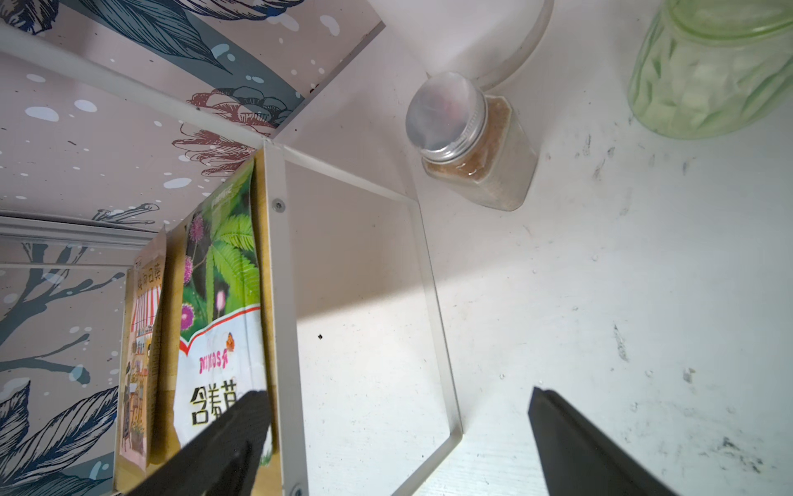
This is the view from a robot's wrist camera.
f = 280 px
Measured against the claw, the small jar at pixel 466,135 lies right.
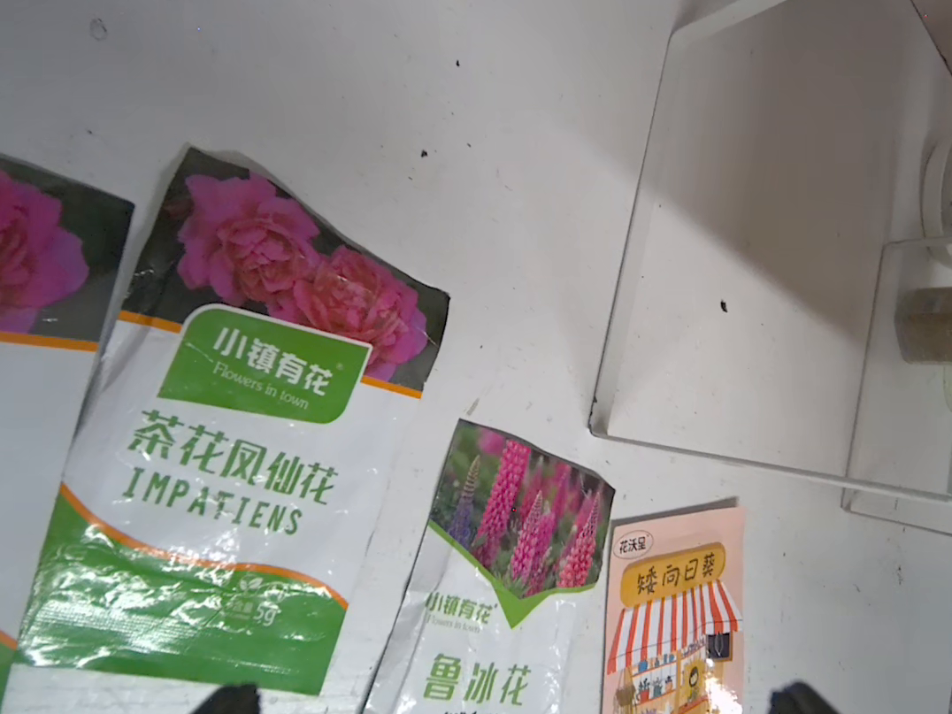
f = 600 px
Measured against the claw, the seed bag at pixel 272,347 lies left.
